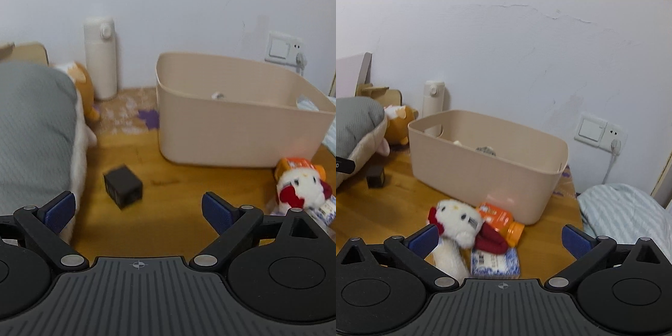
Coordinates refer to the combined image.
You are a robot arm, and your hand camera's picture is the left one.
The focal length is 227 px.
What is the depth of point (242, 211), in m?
0.096
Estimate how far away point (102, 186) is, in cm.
29.6
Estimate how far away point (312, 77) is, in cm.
59.6
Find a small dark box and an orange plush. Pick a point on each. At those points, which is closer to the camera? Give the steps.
Small dark box: at (123, 186), depth ≈ 25.8 cm
Orange plush: at (85, 87), depth ≈ 37.2 cm
Comparison: 25.8 < 37.2
Closer: small dark box
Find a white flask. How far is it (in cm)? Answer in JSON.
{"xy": [100, 59], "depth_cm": 43.9}
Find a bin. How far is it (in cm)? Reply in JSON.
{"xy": [239, 136], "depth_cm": 27.5}
